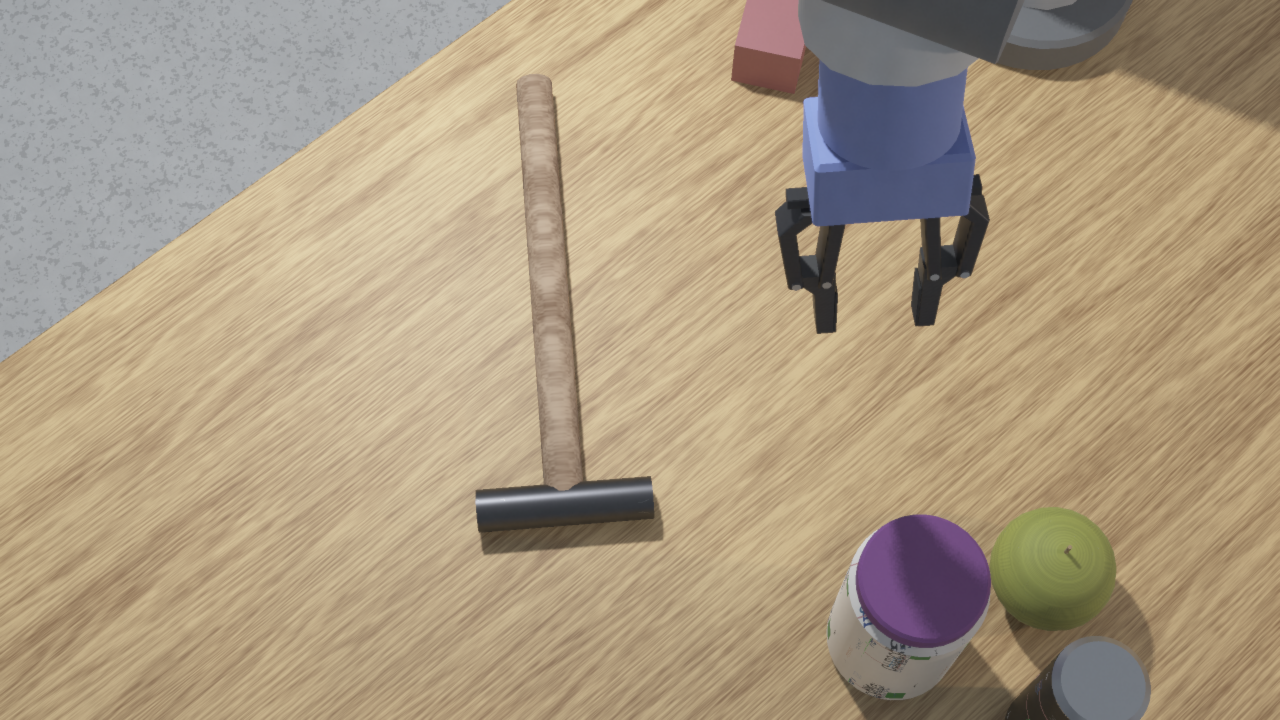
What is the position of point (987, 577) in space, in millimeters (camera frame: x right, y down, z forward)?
(189, 118, 943)

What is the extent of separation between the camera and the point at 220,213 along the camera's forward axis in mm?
1179

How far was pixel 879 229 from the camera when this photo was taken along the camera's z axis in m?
1.18

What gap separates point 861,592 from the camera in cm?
94.0

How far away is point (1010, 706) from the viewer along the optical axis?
40.93 inches

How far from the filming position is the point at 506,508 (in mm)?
1071

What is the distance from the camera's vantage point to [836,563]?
1.09 metres

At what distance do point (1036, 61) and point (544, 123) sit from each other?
34.9cm

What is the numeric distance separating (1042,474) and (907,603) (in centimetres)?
21.6

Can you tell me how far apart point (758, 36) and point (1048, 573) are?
41.9 cm

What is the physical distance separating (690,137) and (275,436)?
1.151 ft

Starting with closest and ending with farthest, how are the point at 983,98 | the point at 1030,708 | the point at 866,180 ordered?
the point at 866,180, the point at 1030,708, the point at 983,98

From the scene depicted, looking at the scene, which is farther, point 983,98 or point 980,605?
point 983,98

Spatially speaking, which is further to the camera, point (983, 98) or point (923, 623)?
point (983, 98)

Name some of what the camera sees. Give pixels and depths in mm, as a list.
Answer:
- jar [908, 606]: 936 mm

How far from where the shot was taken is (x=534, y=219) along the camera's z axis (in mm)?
1153

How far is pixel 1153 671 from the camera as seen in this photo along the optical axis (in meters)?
1.06

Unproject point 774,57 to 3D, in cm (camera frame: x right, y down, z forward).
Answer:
(9.2, -20.7, 118.7)
